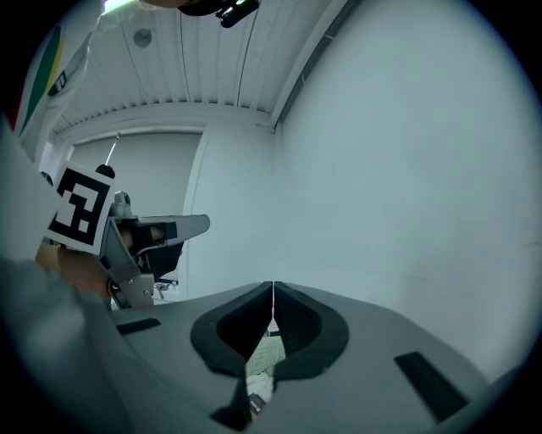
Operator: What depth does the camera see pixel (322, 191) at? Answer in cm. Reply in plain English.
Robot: That's 83 centimeters.
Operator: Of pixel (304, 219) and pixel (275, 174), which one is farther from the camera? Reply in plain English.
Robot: Pixel (275, 174) sits farther back.
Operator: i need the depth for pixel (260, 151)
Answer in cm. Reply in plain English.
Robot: The depth is 180 centimeters.
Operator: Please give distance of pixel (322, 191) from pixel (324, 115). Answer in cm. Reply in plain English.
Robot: roughly 66 centimeters
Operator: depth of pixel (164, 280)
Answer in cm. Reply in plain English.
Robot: It's about 125 centimeters away.
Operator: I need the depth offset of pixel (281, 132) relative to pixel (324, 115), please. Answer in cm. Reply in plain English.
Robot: Pixel (281, 132) is farther by 94 centimeters.
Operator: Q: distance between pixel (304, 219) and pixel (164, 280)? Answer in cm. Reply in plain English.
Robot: ~183 centimeters
